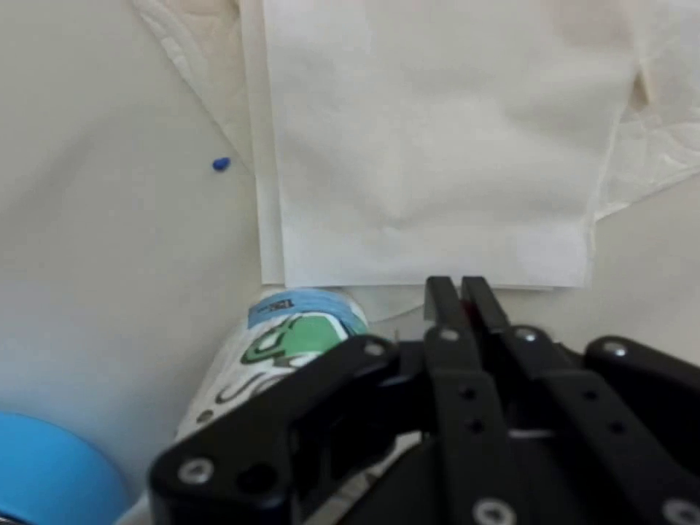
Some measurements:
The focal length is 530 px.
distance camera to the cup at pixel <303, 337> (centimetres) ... 18.9
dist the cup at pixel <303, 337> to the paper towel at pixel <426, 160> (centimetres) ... 8.1
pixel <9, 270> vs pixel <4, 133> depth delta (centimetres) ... 3.0
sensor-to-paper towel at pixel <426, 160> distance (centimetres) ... 20.4
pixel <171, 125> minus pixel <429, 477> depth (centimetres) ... 11.2
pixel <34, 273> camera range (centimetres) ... 22.9
